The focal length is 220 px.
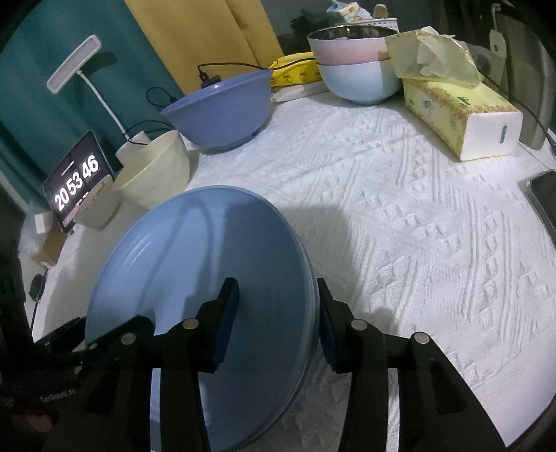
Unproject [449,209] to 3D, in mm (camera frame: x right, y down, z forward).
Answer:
(120, -12, 116)

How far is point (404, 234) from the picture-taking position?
0.402ft

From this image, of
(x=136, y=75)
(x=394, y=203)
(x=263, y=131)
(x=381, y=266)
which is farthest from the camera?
(x=136, y=75)

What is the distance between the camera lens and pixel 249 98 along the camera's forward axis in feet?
0.697

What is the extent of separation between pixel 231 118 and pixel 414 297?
9.56 inches

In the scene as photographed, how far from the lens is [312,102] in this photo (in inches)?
11.52

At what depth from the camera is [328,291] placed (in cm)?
9.9

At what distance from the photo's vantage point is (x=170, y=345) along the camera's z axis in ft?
0.201

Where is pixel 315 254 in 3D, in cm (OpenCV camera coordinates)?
(2.5, 1.8, 14.0)

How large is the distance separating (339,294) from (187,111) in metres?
0.229

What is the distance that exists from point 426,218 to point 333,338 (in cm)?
10.5

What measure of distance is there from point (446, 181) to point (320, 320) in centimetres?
14.3

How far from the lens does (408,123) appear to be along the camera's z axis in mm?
185

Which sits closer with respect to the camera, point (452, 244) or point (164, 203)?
point (452, 244)

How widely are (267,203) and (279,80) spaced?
30.5 cm

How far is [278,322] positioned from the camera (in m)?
0.104

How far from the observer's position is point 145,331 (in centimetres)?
11.7

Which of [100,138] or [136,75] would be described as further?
[100,138]

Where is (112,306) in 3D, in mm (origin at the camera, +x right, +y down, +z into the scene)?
(-149, 73, 143)

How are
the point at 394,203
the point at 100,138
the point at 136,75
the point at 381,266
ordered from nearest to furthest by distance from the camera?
the point at 381,266, the point at 394,203, the point at 136,75, the point at 100,138

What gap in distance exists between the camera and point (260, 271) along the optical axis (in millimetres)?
126

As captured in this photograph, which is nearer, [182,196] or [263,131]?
[182,196]

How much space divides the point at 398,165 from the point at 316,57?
0.174 metres
